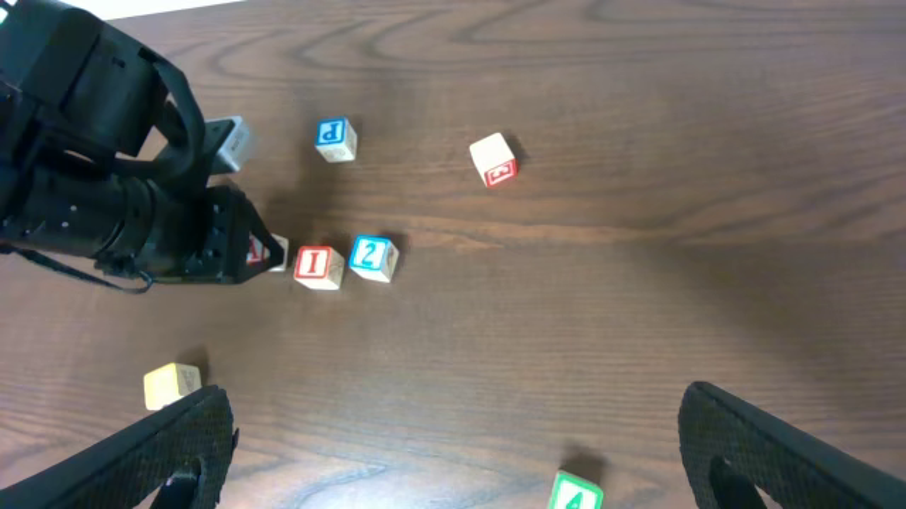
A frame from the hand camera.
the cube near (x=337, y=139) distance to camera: 43.4 cm.
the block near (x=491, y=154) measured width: 3.1 cm.
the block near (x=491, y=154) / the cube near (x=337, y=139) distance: 14.9 cm.
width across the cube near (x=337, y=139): 3.6 cm.
